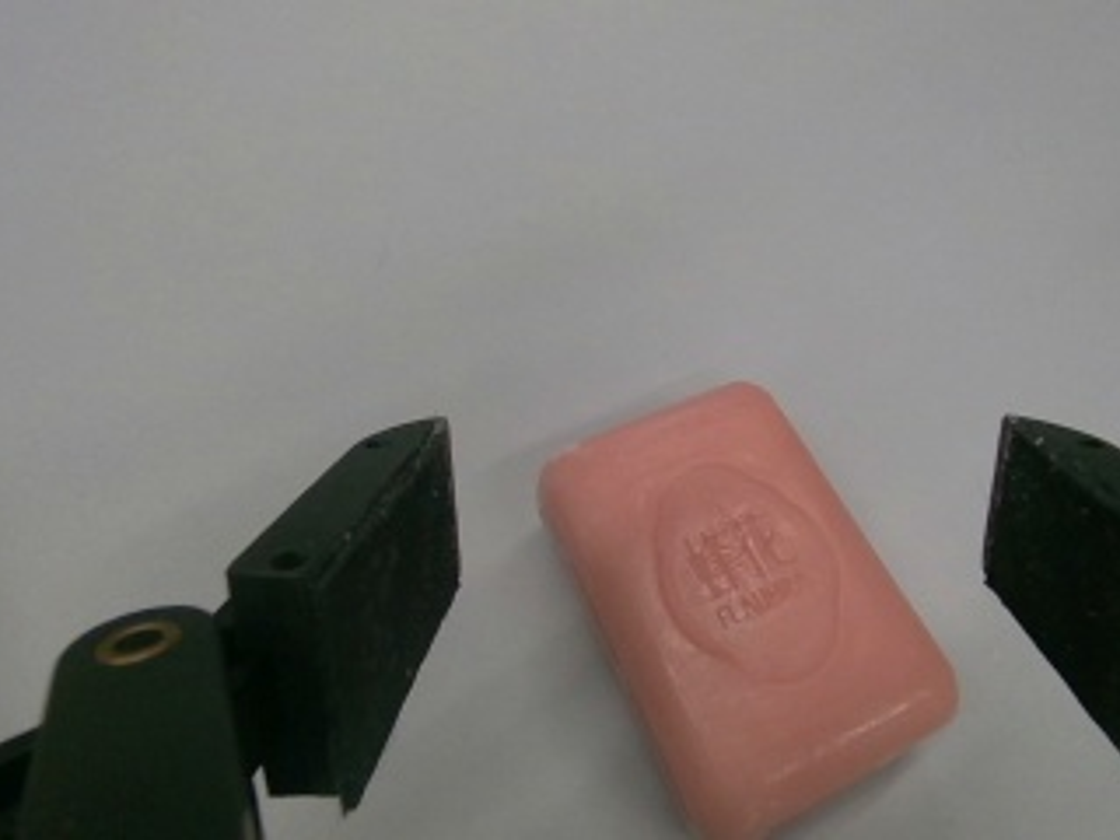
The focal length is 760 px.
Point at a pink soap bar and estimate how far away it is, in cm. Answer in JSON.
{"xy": [782, 663], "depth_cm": 12.9}
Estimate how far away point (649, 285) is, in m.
0.206
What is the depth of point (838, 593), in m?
0.136
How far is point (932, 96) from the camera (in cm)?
26.0
